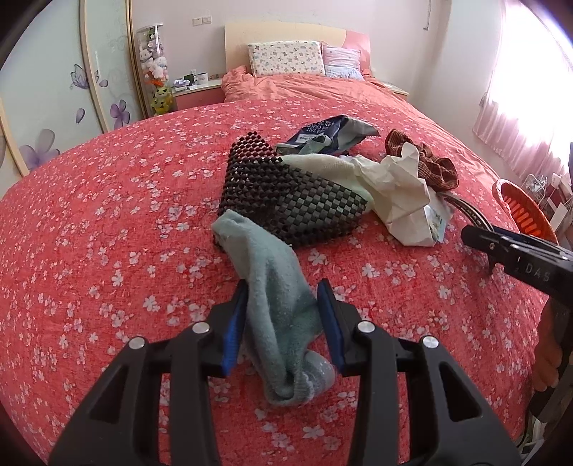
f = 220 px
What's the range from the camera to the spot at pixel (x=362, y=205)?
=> Depth: 0.148 metres.
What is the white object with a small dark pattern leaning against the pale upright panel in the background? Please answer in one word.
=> Pillow
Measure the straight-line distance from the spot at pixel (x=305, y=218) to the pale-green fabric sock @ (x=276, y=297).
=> 0.061 metres or so.
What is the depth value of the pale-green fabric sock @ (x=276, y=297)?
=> Approximately 0.101 metres.
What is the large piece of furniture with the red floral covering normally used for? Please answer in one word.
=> Sleeping
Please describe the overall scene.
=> The photo shows a room in which several crumpled items, including pale green, black, white and brown ones, lie on a bed with a red floral sheet. Black gripper fingers extend from the bottom edge towards the pale green item, and a second black gripper reaches in from the right beside a person's hand. Pillows, a small bedside unit and a curtained window can be seen in the background.
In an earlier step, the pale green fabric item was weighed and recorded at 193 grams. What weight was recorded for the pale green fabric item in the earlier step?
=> 193 grams
